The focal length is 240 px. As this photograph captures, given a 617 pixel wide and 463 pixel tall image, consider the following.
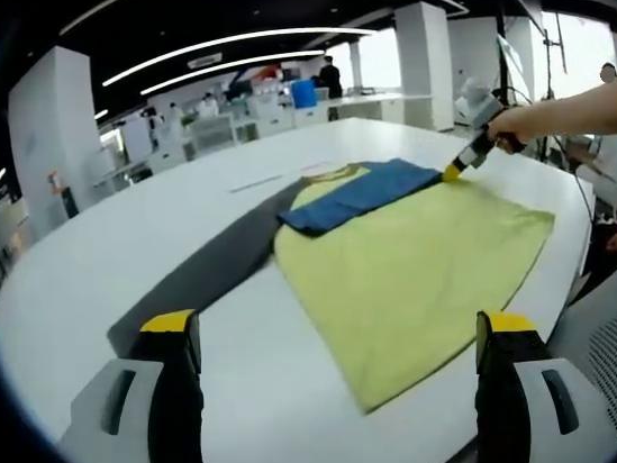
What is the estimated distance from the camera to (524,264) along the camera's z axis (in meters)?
0.19

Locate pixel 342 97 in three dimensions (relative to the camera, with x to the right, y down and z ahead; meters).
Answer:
(0.598, -2.583, 4.047)

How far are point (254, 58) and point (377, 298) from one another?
719.2cm

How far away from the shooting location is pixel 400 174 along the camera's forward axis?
43.1cm

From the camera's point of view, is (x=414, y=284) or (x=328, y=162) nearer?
(x=414, y=284)

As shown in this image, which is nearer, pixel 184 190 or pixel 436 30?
pixel 184 190

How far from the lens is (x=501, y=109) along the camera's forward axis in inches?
10.16

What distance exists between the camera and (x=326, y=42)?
5.22 meters

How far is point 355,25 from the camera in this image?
402.2 centimetres

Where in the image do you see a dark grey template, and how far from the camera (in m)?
[209, 270], 0.299 m

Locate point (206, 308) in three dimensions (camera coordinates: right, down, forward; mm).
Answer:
(-119, 89, 247)

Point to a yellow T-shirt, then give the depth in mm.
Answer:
[417,275], 229 mm

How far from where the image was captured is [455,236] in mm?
264

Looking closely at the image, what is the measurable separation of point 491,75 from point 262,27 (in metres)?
4.86

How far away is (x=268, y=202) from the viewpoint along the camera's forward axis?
43.4 cm

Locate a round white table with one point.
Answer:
(114, 253)

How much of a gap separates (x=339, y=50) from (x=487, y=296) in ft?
23.77

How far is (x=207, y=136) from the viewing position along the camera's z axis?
2.03 m

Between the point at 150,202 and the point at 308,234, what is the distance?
0.56 meters

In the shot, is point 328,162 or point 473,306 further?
point 328,162
